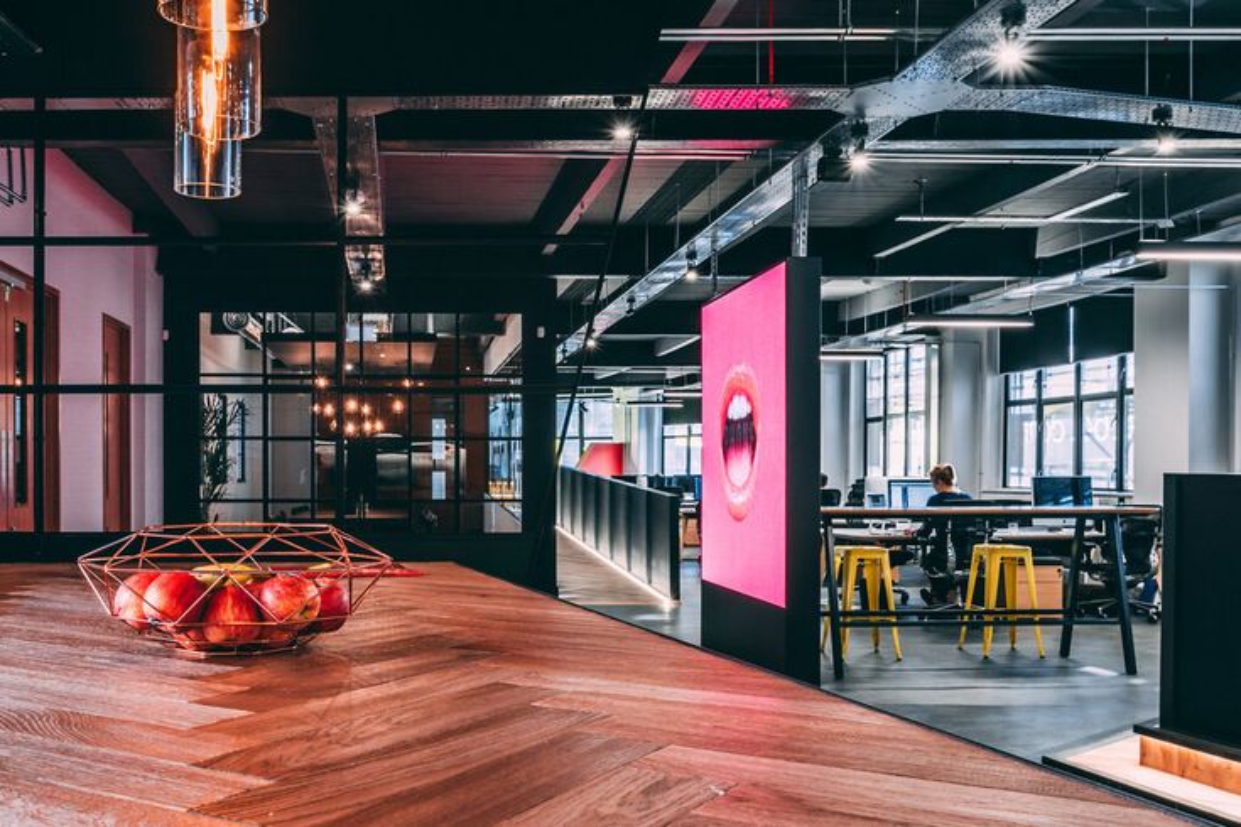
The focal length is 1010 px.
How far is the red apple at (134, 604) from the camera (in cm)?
123.1
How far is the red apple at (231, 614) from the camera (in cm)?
120.5
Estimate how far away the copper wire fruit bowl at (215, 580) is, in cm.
120.9
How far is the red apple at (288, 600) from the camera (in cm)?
120.1
